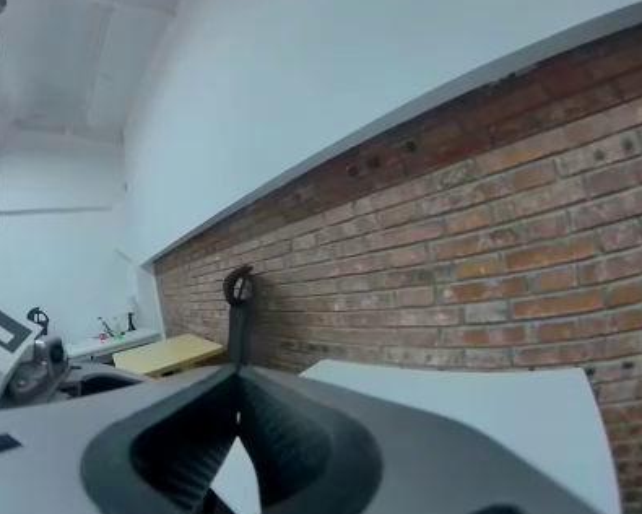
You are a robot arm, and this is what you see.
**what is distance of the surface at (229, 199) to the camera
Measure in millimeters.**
940 mm

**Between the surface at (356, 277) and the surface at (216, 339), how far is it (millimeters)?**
1022 mm

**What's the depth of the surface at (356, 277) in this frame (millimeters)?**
812 mm

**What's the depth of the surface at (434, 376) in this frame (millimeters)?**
652 mm

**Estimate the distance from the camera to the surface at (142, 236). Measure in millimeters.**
1740 mm

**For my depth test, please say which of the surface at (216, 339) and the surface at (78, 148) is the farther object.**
the surface at (78, 148)

